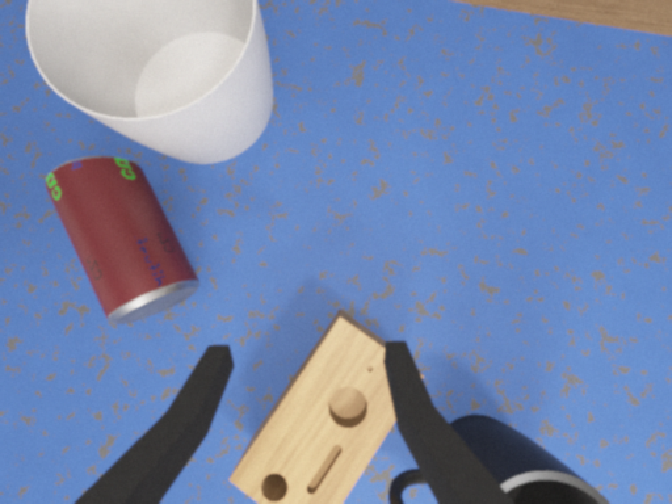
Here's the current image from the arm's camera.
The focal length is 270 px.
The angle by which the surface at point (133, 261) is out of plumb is 64°.
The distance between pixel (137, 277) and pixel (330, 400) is 16.6 cm.
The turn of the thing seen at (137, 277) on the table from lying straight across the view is 61°.
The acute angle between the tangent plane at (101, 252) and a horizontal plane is 0°.
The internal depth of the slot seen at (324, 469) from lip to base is 0.6 cm.
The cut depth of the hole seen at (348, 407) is 1.3 cm.
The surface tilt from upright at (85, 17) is 4°.
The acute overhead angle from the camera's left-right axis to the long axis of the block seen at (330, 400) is 55°.
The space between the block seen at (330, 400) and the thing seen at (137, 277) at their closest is 10.9 cm.
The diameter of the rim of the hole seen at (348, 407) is 2.8 cm.
